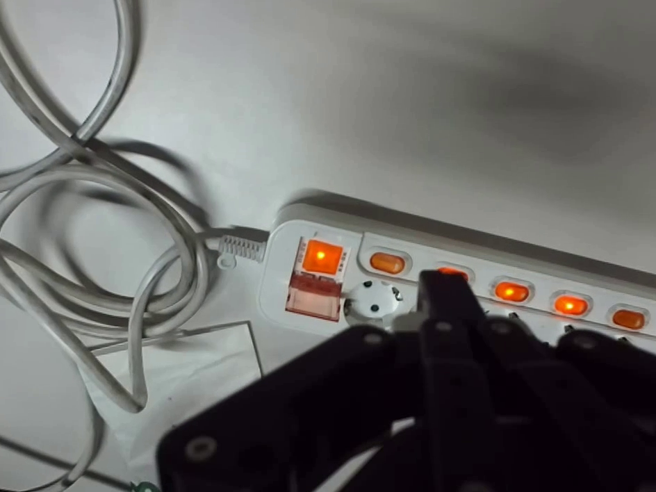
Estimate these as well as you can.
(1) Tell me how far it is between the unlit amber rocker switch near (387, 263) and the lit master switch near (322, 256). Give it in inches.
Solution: 1.6 in
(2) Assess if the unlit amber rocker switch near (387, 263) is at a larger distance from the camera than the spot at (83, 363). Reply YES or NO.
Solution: YES
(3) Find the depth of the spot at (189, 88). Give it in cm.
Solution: 31.5 cm
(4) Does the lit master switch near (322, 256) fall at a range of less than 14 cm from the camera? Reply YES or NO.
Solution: NO
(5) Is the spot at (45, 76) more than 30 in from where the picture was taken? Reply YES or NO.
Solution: NO
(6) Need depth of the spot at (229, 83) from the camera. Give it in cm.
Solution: 31.4 cm
